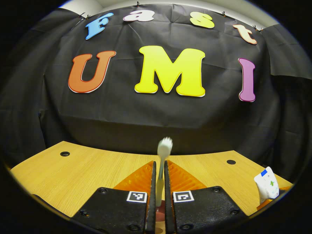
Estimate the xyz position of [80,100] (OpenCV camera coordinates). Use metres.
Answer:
(-0.395, -0.094, 0.478)

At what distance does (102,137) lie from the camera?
0.494m

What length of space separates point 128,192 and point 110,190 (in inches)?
0.54

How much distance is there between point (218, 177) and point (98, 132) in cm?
56.6

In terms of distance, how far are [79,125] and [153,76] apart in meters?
0.465

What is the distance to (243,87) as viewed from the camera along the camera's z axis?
45.5 cm

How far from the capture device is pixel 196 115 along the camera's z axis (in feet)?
1.594

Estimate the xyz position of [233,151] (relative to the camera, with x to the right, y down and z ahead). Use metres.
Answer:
(0.453, 0.233, 0.508)

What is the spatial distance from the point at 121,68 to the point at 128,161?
48.2 cm

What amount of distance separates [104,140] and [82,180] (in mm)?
277

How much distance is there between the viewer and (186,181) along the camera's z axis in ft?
0.274

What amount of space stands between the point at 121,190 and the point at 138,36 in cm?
68.8

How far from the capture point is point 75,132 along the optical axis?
493 millimetres

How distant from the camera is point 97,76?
1.555 ft

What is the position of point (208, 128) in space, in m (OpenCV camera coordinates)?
(0.250, 0.062, 0.491)

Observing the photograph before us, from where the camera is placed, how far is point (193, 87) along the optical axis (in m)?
0.478

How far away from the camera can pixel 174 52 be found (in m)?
0.469

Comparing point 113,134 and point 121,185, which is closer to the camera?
point 121,185

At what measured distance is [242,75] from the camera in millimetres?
449

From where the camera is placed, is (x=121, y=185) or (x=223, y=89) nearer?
(x=121, y=185)
